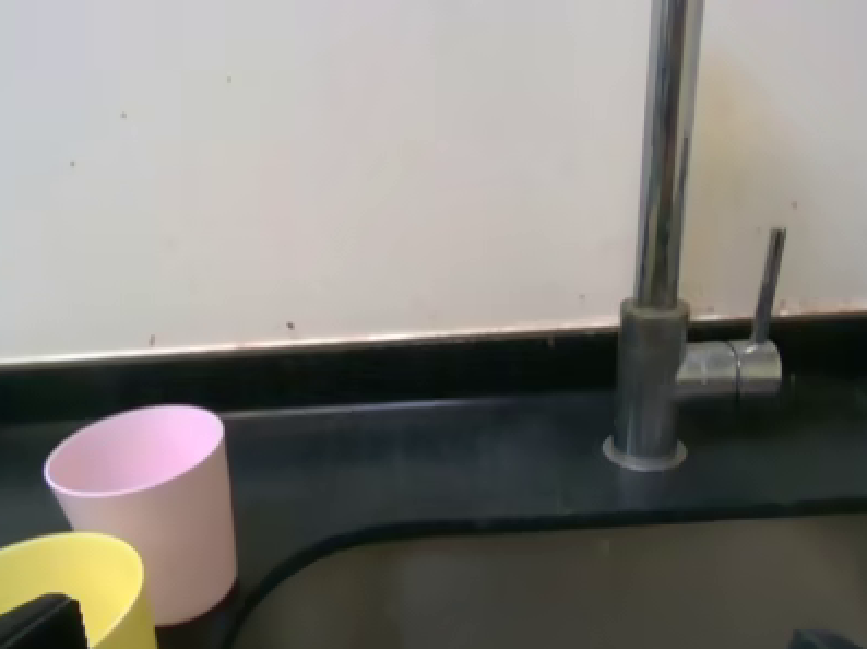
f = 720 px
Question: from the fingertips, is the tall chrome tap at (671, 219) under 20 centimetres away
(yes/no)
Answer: No

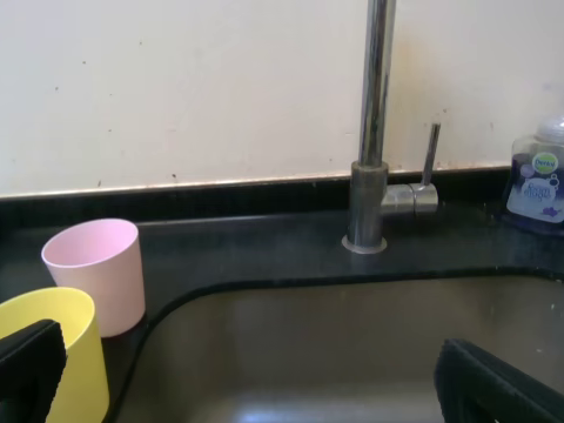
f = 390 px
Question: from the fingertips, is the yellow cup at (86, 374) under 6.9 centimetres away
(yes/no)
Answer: No

